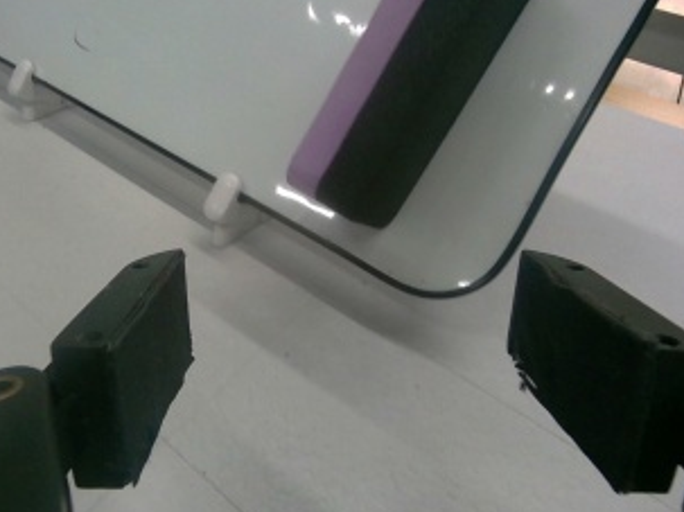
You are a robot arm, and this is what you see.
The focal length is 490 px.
The depth at pixel [177, 201] is 25.6cm.
Between pixel [384, 174] and pixel [454, 226], the one lying at greater depth is pixel [454, 226].
In this image, the depth of pixel [450, 161] is roughly 19.2cm.
Between pixel [344, 359] and pixel [3, 204], the more distant from the lens is pixel [3, 204].
Pixel [238, 145] sits 22.4cm from the camera.
As the crow flies, pixel [3, 204] to pixel [238, 145] is 12.9cm.
